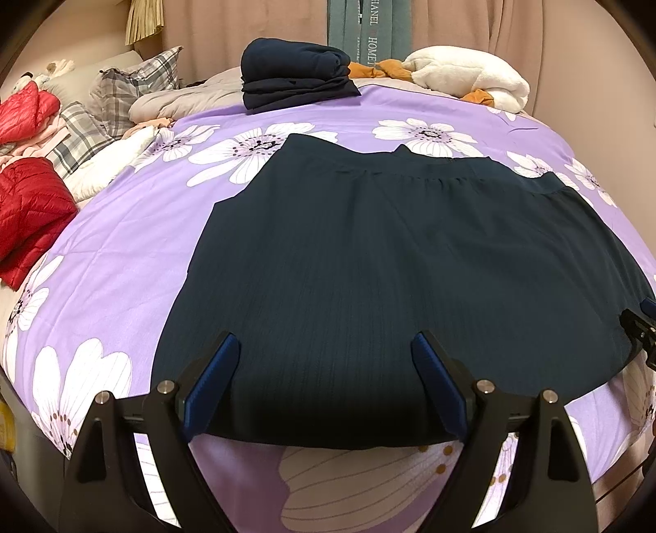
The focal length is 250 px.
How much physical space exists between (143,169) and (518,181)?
24.92 inches

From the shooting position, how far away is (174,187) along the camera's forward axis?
0.967 ft

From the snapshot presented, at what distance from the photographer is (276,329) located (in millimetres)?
118

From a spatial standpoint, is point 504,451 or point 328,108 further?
point 328,108

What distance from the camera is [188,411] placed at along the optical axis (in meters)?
0.060

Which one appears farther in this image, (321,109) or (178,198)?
(321,109)

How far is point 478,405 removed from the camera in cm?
6.1

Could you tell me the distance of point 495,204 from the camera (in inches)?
8.06

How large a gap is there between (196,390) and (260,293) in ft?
0.231

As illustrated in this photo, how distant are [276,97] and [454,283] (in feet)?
2.072

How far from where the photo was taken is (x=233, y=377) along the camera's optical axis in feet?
0.322

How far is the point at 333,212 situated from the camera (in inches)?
7.43

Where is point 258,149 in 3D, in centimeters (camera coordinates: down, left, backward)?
(-19.4, 11.4, -36.5)

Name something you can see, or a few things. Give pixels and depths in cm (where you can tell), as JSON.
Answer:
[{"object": "white plush blanket", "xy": [471, 78], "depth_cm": 53.4}, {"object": "grey-green printed strip", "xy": [369, 29]}, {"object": "rumpled beige quilt", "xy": [184, 98], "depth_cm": 58.4}, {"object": "purple cover", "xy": [135, 229], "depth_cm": 23.4}]

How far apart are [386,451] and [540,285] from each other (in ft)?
0.493

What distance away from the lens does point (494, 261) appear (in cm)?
15.1

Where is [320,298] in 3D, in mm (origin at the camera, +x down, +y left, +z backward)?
(15, 4, -131)

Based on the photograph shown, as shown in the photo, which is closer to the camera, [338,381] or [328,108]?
[338,381]
